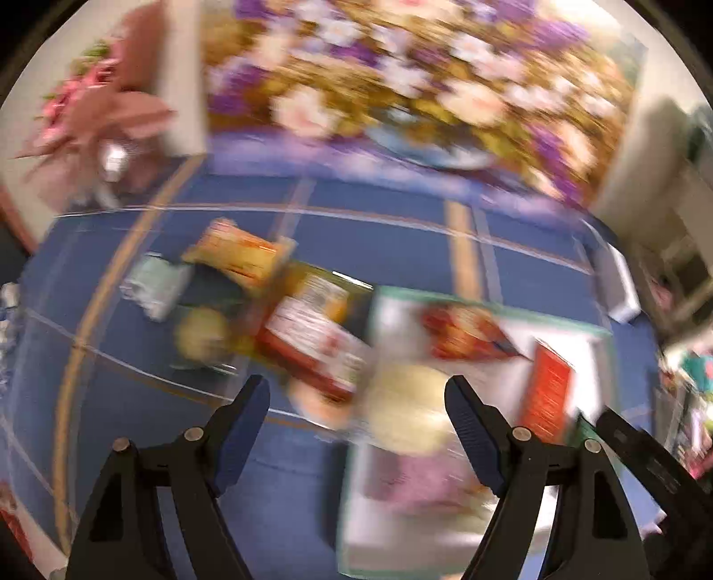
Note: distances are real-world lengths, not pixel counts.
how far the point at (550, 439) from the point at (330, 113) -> Looks like 0.42 meters.
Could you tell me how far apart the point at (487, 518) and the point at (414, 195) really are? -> Best guess: 0.37 meters.
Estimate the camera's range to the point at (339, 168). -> Estimated at 0.33 meters.
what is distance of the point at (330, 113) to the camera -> 0.27 meters or so.
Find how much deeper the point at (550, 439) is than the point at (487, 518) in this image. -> The gap is 0.03 meters.
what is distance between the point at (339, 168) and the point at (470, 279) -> 0.22 meters or so.
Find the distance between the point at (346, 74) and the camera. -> About 0.23 meters from the camera.
